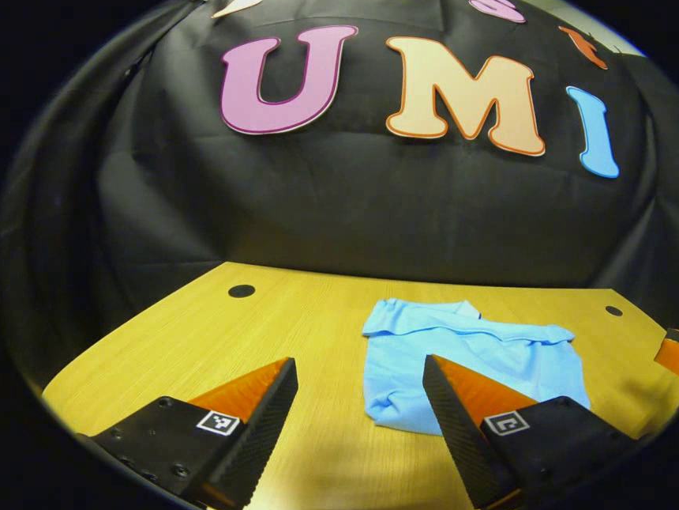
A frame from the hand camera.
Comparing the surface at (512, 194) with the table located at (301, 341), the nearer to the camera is the table located at (301, 341).
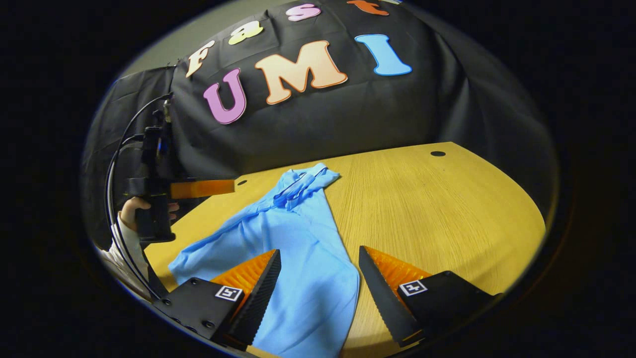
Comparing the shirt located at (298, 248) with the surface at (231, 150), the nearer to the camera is the shirt located at (298, 248).
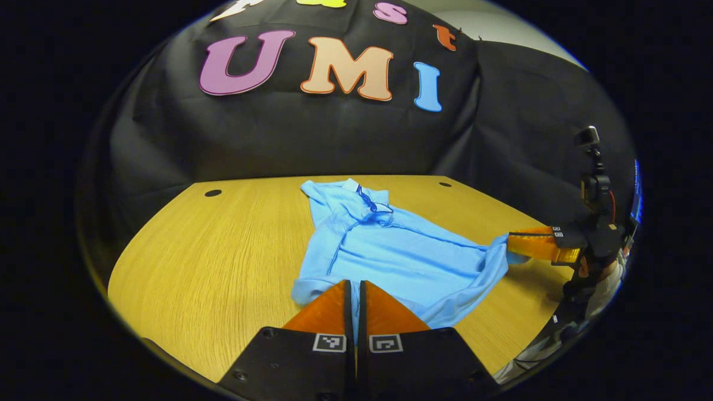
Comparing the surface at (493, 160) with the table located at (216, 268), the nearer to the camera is the table located at (216, 268).
